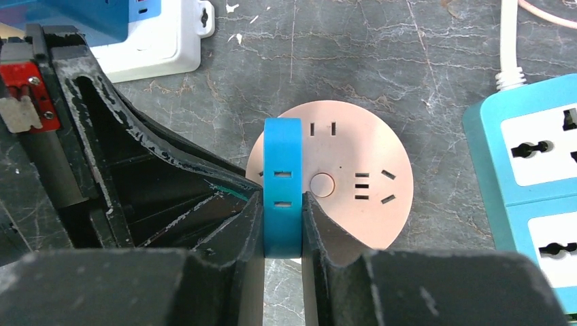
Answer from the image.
The depth at the point at <60, 89> is 3.2 inches.
From the viewpoint of this photo, the point at <126, 19> is 8.4 inches away.
Going straight from the point at <375, 286> to the point at <531, 22> covers 8.2 inches.
From the lens, the point at <384, 245> is about 6.4 inches away.
Looking through the camera, the point at <531, 22> is about 6.6 inches away.
